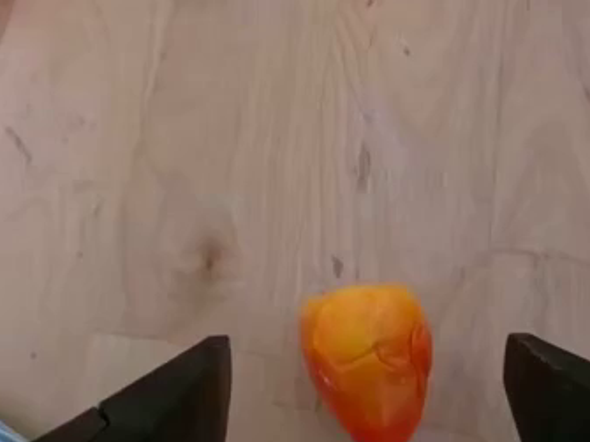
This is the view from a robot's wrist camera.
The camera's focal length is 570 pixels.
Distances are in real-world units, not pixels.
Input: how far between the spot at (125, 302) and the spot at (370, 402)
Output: About 65 mm
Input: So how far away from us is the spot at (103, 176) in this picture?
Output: About 151 mm
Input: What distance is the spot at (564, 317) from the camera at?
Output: About 129 mm
